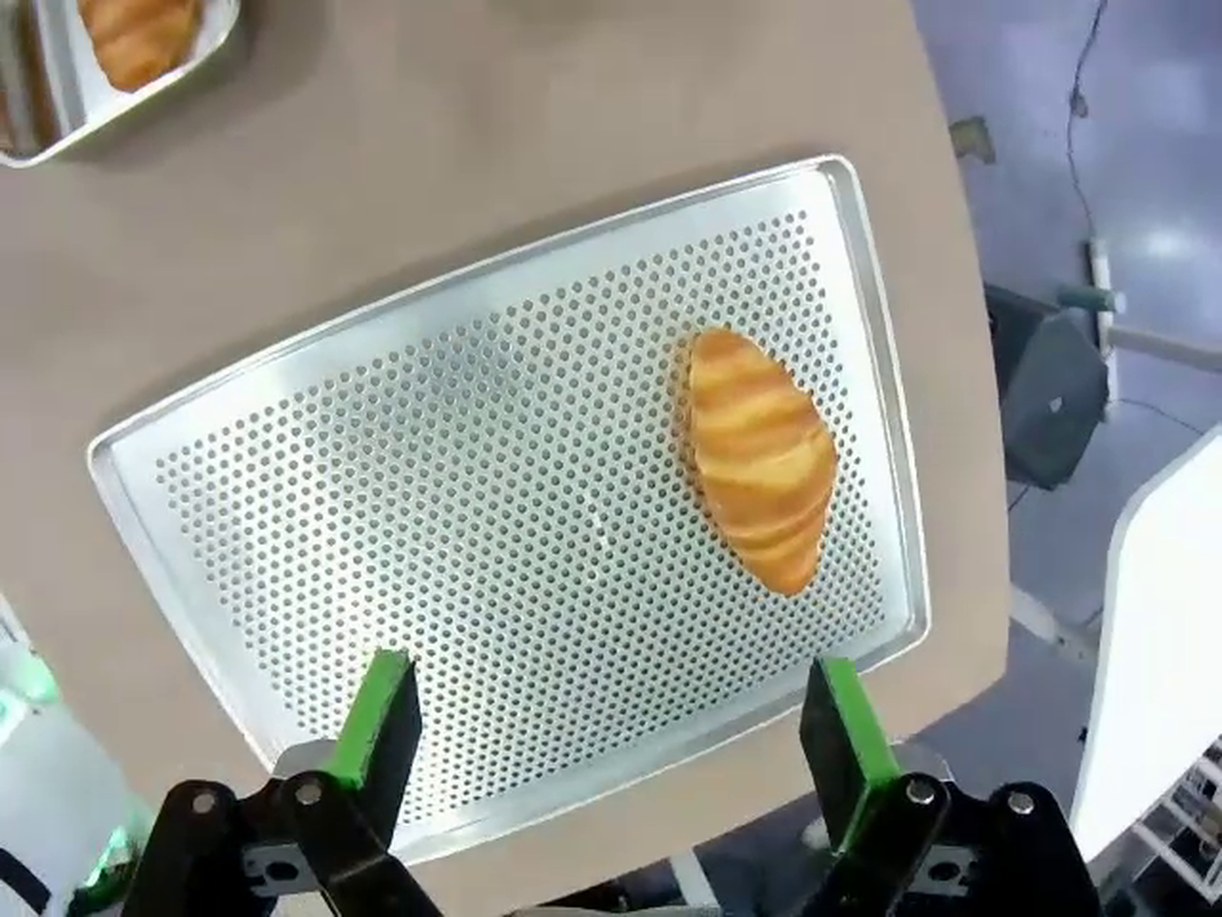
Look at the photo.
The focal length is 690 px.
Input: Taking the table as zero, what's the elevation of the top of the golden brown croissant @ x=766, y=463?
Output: It reaches 0.052 m.
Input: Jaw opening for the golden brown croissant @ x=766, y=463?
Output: Probably around 0.067 m.
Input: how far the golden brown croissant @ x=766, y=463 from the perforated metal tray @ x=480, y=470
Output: 0.133 m
